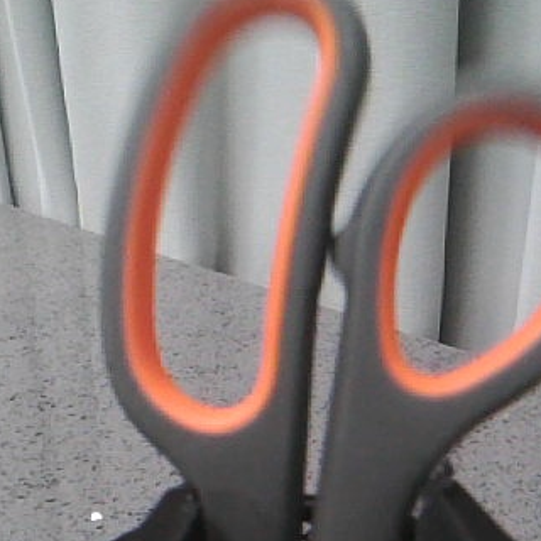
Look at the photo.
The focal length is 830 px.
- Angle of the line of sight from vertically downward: 67°
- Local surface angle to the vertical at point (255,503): 20°
